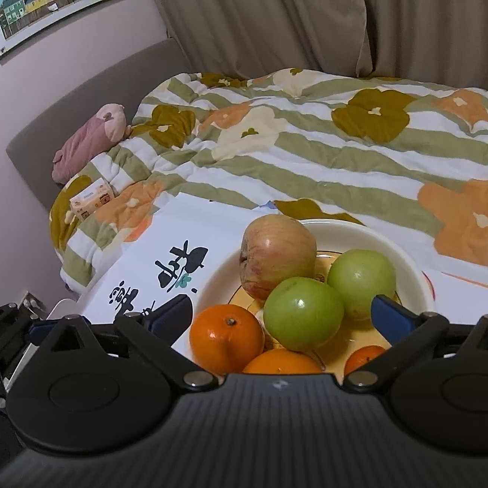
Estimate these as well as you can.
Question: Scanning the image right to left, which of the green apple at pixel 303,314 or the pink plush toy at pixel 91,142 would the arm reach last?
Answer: The pink plush toy

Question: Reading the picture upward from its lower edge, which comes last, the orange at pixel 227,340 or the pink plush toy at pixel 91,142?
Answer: The pink plush toy

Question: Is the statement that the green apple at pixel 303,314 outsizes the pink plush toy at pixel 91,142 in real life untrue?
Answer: Yes

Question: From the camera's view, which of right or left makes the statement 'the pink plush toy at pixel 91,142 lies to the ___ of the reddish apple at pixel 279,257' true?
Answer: Left

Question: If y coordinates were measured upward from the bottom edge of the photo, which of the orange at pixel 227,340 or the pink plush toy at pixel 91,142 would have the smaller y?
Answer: The orange

